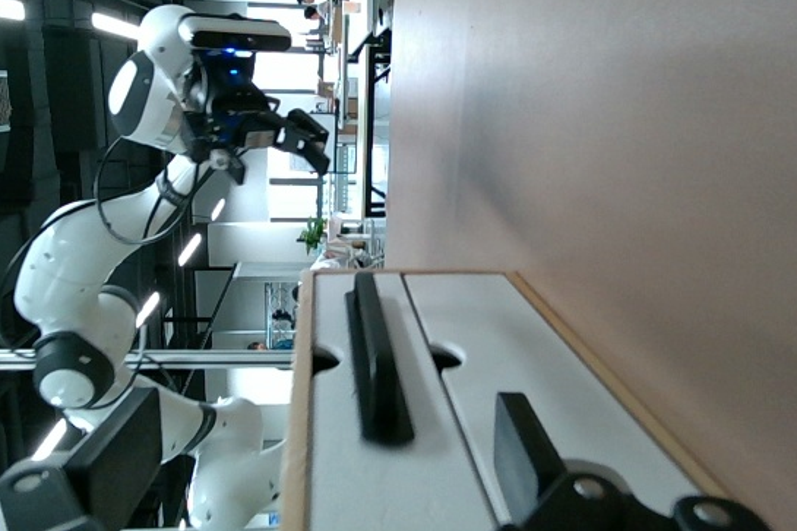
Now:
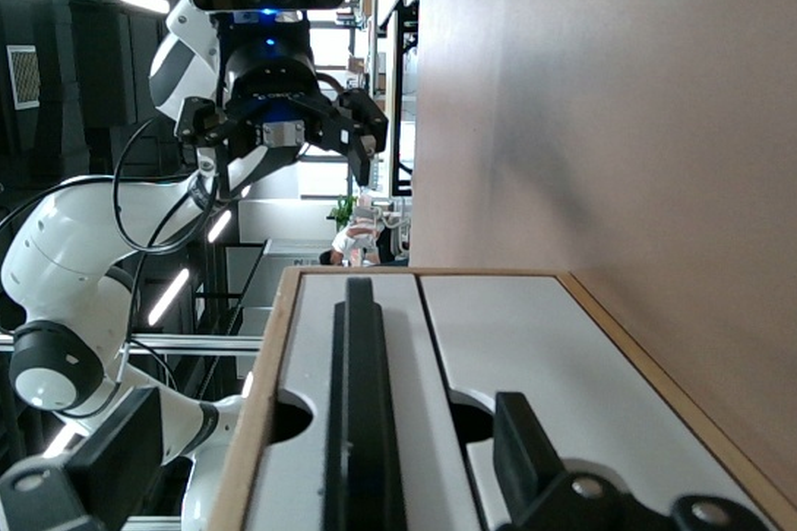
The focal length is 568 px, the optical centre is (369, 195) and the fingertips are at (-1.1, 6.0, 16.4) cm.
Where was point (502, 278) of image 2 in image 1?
[464, 275]
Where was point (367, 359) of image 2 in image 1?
[377, 321]
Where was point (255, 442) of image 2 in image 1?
[307, 372]
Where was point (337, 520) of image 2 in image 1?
[368, 402]
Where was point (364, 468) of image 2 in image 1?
[385, 368]
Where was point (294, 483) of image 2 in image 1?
[335, 396]
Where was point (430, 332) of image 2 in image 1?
[414, 311]
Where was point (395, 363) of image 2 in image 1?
[392, 329]
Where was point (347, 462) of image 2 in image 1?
[375, 365]
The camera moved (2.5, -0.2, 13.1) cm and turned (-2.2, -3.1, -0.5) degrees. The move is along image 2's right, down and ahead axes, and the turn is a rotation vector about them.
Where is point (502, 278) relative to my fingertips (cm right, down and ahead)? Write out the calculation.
Same point in image 1: (464, 275)
Lens distortion: small
Without the rotation = (464, 275) rotated by (2.2, 3.1, 0.5) degrees = (495, 255)
Shift in y = 255 - 278 = -23 px
Pixels from centre = 255 - 195 = 60 px
Depth = (focal length * move down - pixels from centre * move ahead) / shift = (568 * (-0.2) - 60 * 13.1) / (-23) = (-113.6 - 786) / (-23) = -899.6 / (-23) = 39.1 cm
Right of the camera = (x - centre x) * depth / focal length = (502 - 369) * 39.1 / 568 = 9.2 cm
Down from the camera = (y - centre y) * depth / focal length = (278 - 195) * 39.1 / 568 = 5.7 cm
Offset = (right, down, depth) - fingertips = (9.2, 5.7, 39.1) - (-1.1, 6.0, 16.4) = (10.3, -0.3, 22.7) cm
Is that point where the fingertips would close? no
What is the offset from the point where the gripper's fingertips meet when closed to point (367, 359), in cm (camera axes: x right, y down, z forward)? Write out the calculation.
Same point in image 1: (377, 321)
Lens distortion: small
Without the rotation = (377, 321) rotated by (2.2, 3.1, 0.5) degrees = (407, 299)
Shift in y = 299 - 359 = -60 px
Pixels from centre = 299 - 195 = 104 px
Depth = (focal length * move down - pixels from centre * move ahead) / shift = (568 * (-0.2) - 104 * 13.1) / (-60) = (-113.6 - 1362.4) / (-60) = -1476 / (-60) = 24.6 cm
Right of the camera = (x - centre x) * depth / focal length = (367 - 369) * 24.6 / 568 = -0.1 cm
Down from the camera = (y - centre y) * depth / focal length = (359 - 195) * 24.6 / 568 = 7.1 cm
Offset = (right, down, depth) - fingertips = (-0.1, 7.1, 24.6) - (-1.1, 6.0, 16.4) = (1.0, 1.1, 8.2) cm
Is that point where the fingertips would close? no
